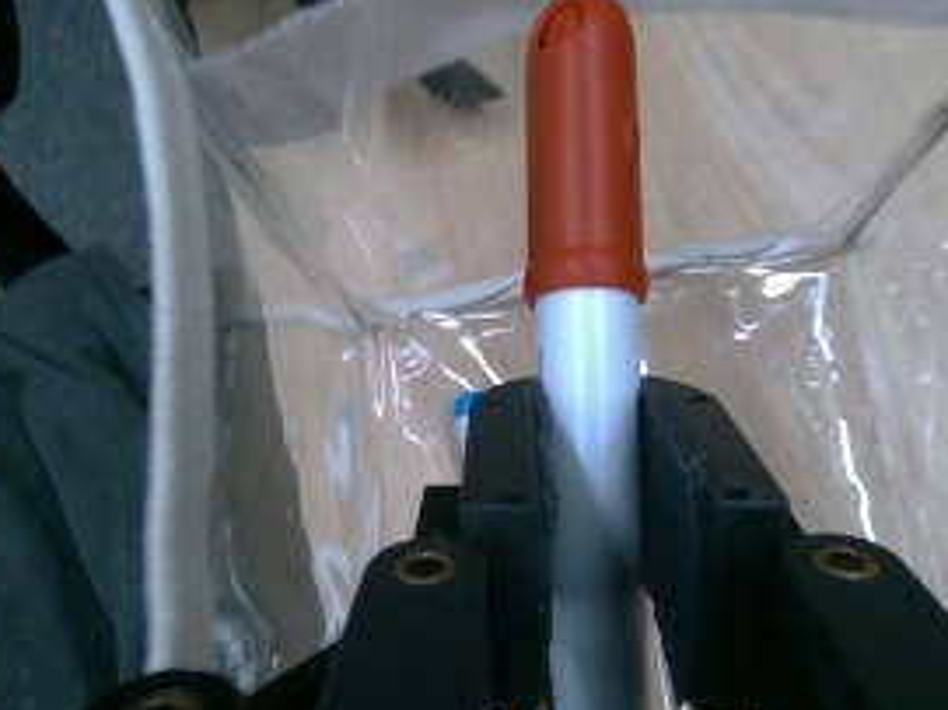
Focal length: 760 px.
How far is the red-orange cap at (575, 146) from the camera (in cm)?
11.9
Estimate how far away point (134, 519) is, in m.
0.314
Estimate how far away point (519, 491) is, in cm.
7.8
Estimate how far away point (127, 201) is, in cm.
102.8
